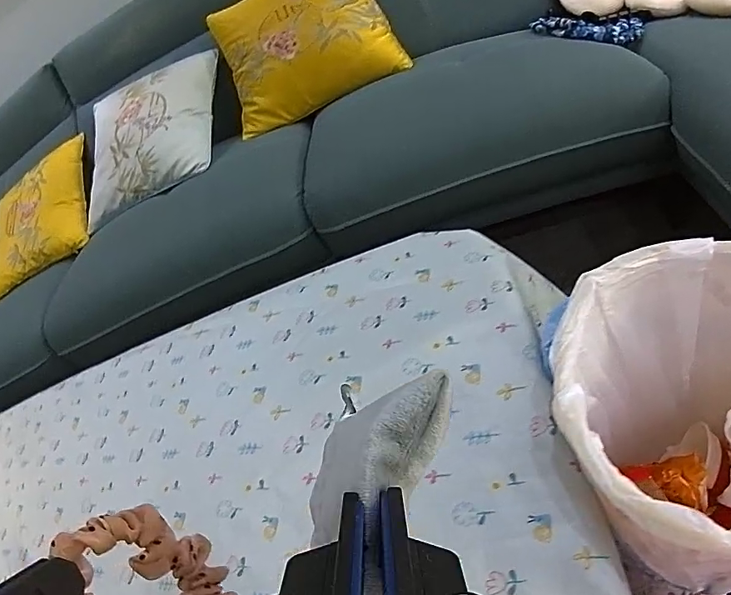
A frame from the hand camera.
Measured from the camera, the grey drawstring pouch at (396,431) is 122 mm away.
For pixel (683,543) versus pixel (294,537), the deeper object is pixel (294,537).
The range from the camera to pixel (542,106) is 806 mm.
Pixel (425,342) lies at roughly 420 mm from the camera.
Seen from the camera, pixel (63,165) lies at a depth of 1312 mm.
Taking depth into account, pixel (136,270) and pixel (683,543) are 1025 mm apart.
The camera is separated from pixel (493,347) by 388 mm.
